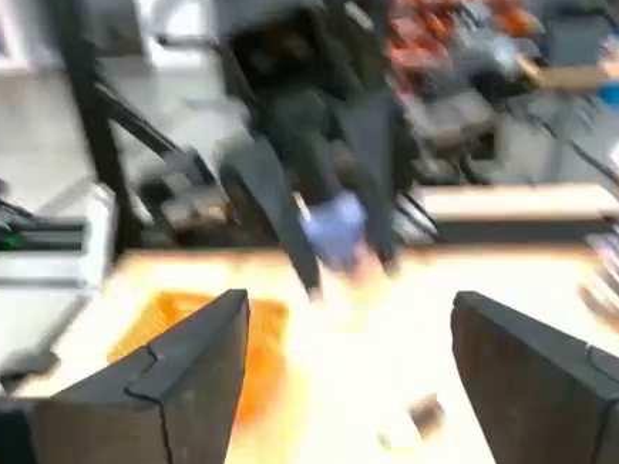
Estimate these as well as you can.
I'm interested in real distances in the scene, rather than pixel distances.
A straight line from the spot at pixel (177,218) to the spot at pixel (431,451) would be 0.272 metres long.
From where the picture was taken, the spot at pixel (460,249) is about 0.620 metres away.
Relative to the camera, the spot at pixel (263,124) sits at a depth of 0.222 metres.
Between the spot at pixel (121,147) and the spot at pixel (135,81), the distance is 4.444 metres.
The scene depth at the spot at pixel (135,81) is 4.557 metres.
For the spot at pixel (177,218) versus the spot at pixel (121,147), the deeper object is the spot at pixel (121,147).
